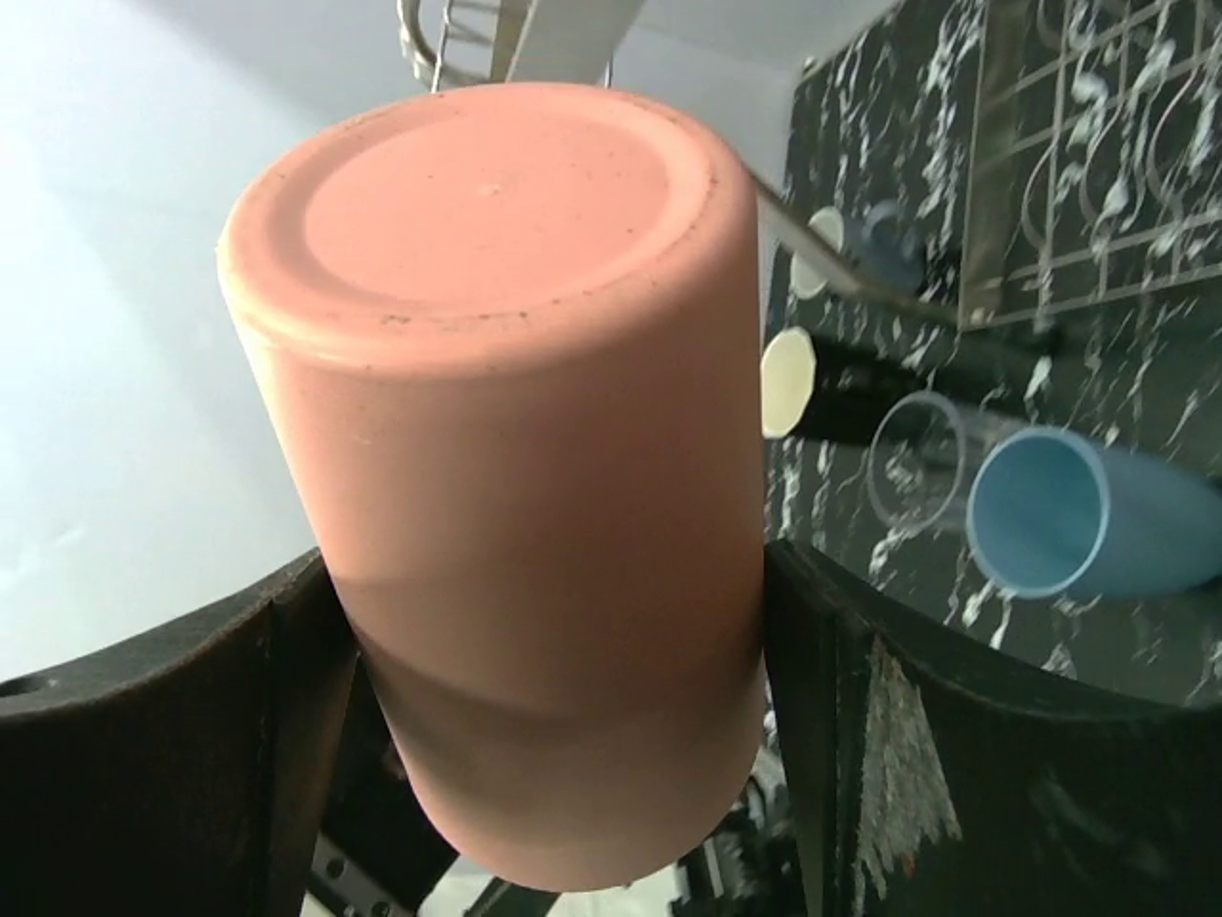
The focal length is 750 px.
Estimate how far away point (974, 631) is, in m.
0.504
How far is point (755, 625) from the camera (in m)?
0.124
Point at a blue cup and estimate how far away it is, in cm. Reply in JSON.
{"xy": [1075, 516], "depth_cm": 39.1}
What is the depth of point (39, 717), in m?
0.057
